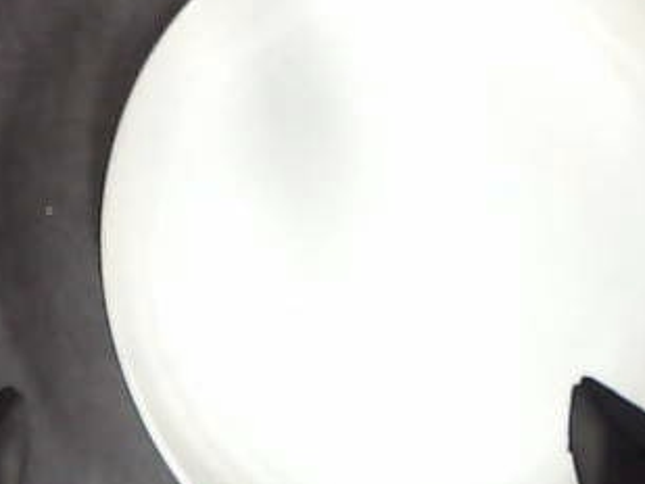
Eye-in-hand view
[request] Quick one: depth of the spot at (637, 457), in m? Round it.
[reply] In this image, the depth of the spot at (637, 457) is roughly 0.10 metres.
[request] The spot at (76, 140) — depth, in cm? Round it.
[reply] In this image, the depth of the spot at (76, 140) is roughly 27 centimetres.
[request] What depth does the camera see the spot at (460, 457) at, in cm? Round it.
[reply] Along the camera's viewing axis, the spot at (460, 457) is 28 centimetres out.
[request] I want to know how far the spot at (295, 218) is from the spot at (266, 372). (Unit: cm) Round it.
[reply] Going straight from the spot at (295, 218) to the spot at (266, 372) covers 5 centimetres.
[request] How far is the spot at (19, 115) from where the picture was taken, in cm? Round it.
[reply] Along the camera's viewing axis, the spot at (19, 115) is 27 centimetres out.
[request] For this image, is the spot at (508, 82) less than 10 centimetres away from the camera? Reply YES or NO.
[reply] NO
